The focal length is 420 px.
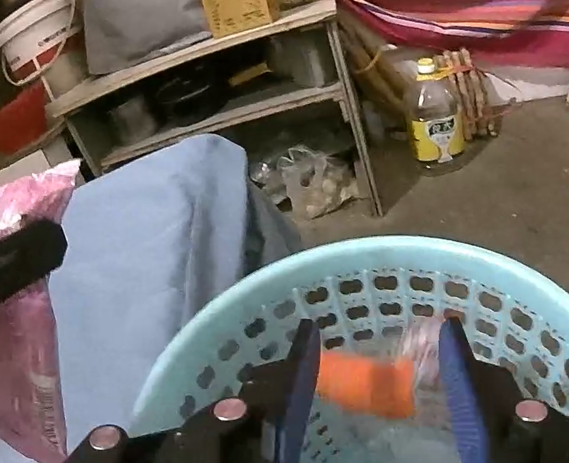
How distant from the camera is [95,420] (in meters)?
0.250

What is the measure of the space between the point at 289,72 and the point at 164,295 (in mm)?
831

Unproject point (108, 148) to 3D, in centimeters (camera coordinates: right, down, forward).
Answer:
(-52.5, -23.6, 114.6)

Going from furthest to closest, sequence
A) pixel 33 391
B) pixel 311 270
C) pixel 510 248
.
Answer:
1. pixel 510 248
2. pixel 311 270
3. pixel 33 391

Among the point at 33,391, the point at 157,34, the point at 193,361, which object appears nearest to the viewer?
the point at 33,391

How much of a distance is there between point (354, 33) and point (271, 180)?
19.25 inches

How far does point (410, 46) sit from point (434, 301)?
1.171 metres

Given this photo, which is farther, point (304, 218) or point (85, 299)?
point (304, 218)

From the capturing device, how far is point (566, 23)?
1076 mm

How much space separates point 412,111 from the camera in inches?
44.32

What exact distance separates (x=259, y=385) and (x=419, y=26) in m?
1.312

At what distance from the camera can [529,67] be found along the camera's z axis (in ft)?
4.002

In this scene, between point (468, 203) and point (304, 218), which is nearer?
point (468, 203)

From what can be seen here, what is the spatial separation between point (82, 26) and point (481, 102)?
1312 millimetres

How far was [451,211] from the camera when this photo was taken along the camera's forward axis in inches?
41.06

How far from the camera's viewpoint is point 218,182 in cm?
47.8

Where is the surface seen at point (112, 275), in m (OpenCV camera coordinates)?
(-0.165, 0.040, 0.376)

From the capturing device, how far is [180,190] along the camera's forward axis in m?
0.454

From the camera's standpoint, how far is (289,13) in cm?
91.4

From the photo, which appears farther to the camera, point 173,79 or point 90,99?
point 173,79

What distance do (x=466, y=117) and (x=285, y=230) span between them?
841 mm

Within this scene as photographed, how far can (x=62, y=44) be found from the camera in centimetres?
107.6

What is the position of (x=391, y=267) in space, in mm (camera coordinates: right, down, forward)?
(67, 23, 261)
